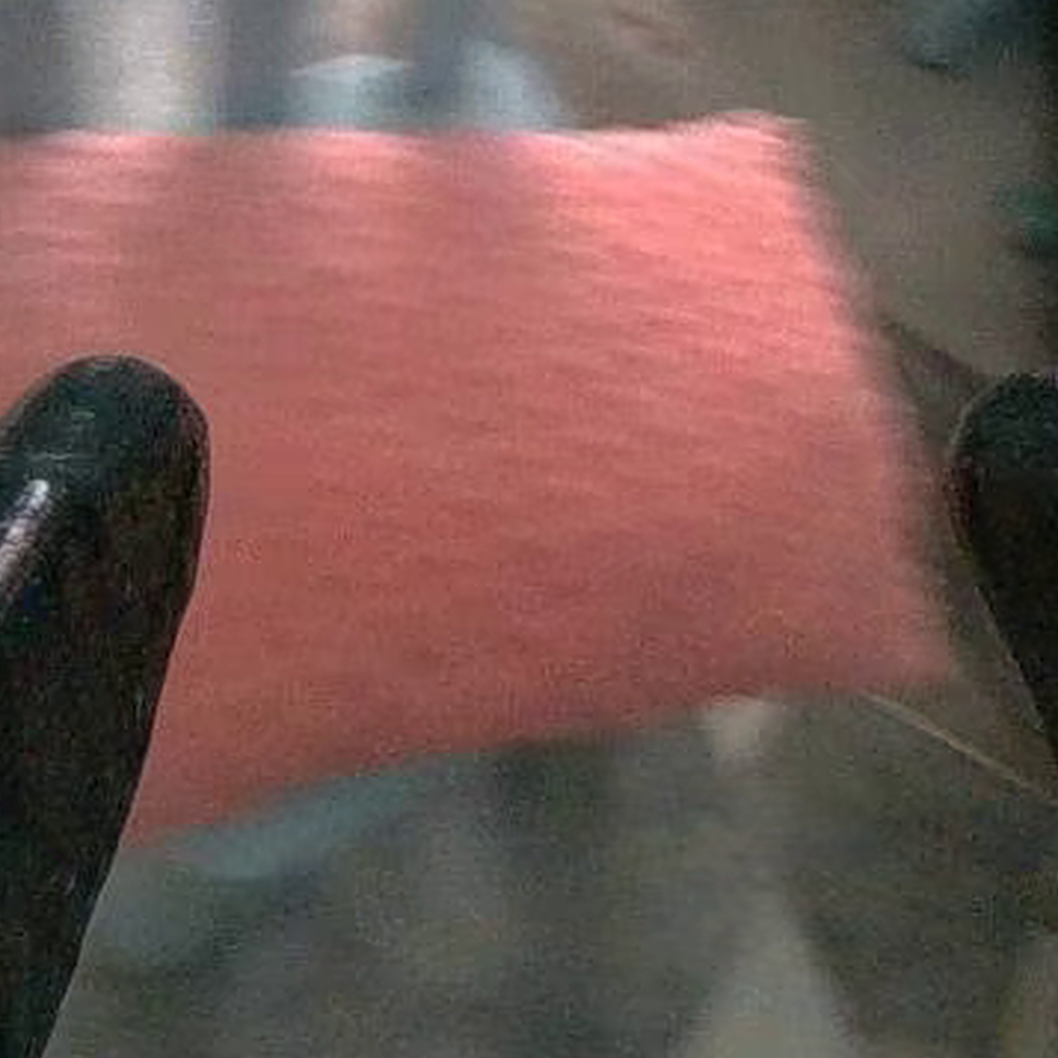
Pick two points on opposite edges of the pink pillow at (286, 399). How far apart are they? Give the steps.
Physical span ~ 21.1 cm
Edges: (264, 135), (319, 776)
Apparent span = sqrt((319 - 264)**2 + (776 - 135)**2) = 643 px
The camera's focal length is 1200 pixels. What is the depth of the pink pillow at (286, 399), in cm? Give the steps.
Depth = focal length * physical span / apparent span = 1200 * 21.1 / 643 = 39.4 cm
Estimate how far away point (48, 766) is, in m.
0.07
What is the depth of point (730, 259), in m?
0.45
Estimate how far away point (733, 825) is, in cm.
77.6
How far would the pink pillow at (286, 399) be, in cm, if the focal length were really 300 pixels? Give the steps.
Depth = focal length * physical span / apparent span = 300 * 21.1 / 643 = 9.8 cm
